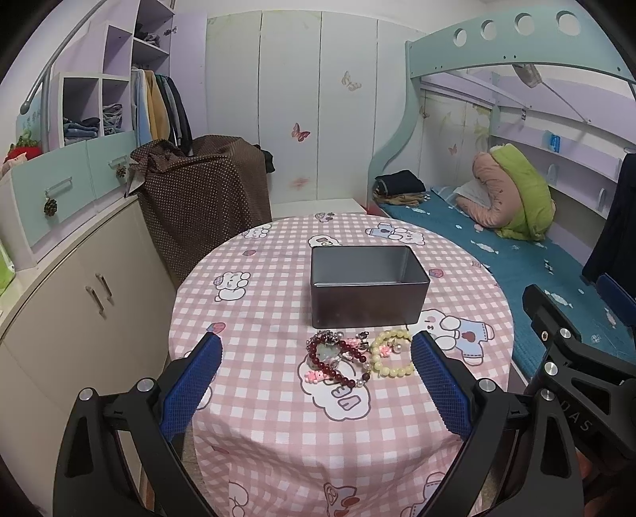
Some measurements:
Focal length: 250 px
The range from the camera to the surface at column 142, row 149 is 0.81 m.
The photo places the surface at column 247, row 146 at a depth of 1.10 m.
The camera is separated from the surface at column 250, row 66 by 1.16 m.
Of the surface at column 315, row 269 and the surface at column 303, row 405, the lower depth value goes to the surface at column 303, row 405.
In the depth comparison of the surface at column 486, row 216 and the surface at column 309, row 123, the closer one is the surface at column 486, row 216.
